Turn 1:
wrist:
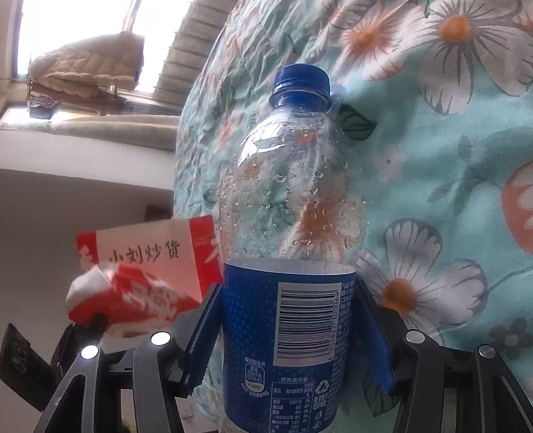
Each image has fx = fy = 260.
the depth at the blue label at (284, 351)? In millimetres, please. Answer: about 78 millimetres
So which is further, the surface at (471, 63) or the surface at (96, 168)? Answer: the surface at (96, 168)
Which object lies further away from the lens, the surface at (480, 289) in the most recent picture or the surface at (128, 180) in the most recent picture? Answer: the surface at (128, 180) in the most recent picture
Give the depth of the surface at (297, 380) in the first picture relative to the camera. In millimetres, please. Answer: about 77 millimetres
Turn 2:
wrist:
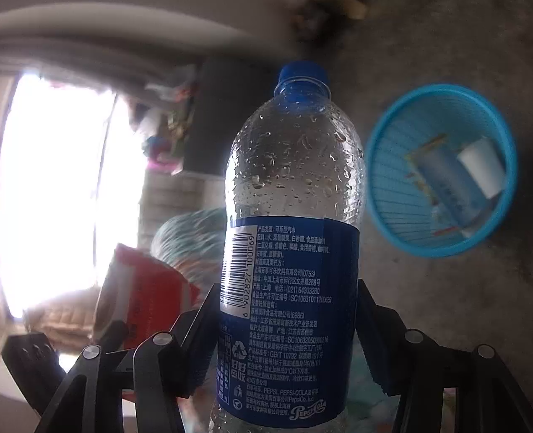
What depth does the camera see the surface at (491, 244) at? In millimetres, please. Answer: about 327 millimetres
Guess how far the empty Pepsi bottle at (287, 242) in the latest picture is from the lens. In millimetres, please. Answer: about 83 millimetres
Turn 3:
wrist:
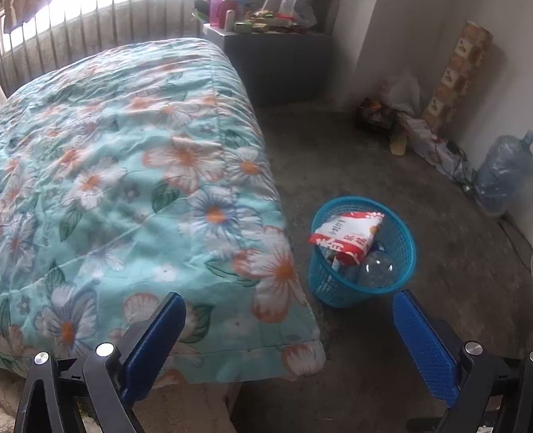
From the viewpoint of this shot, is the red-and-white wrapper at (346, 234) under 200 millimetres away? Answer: no
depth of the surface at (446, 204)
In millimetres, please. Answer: about 912 millimetres
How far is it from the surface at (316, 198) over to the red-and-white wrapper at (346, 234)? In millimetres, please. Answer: about 357 millimetres
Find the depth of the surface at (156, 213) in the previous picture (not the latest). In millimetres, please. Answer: about 2346 millimetres
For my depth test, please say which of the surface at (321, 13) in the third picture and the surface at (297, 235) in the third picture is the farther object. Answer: the surface at (321, 13) in the third picture
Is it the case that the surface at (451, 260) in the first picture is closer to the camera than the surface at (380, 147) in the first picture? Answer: yes
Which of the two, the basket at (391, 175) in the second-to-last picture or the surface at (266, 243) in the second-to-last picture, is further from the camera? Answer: the basket at (391, 175) in the second-to-last picture
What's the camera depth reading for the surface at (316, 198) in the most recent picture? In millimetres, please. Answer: about 847 millimetres
